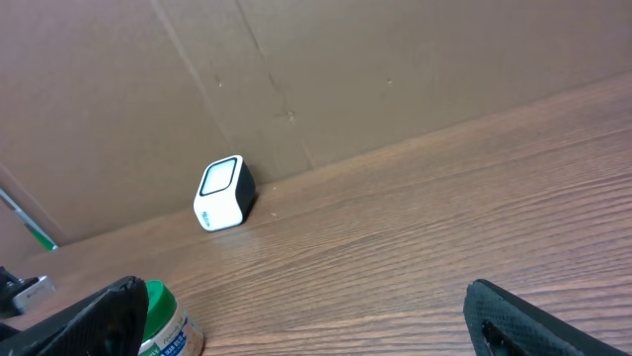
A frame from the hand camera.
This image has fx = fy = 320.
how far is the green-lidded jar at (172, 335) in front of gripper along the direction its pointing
145 millimetres

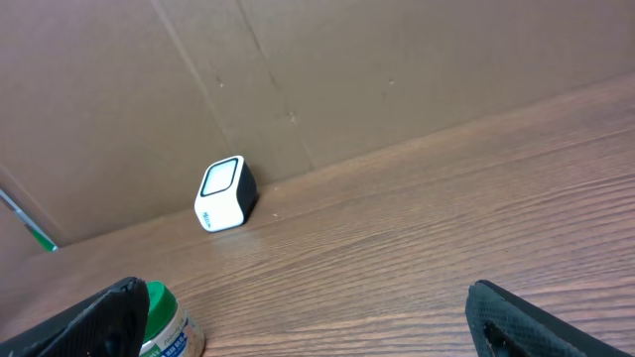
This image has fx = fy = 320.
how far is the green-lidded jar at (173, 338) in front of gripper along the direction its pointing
144 millimetres

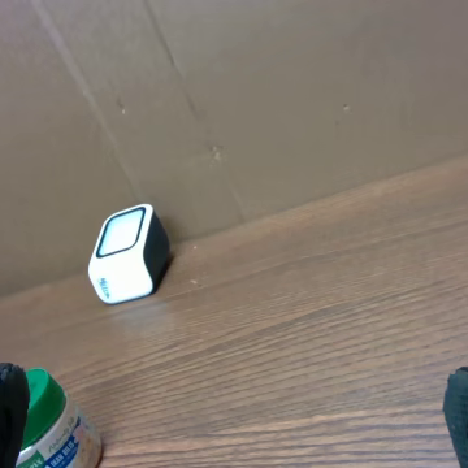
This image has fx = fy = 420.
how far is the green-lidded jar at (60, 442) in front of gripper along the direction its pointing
145 millimetres

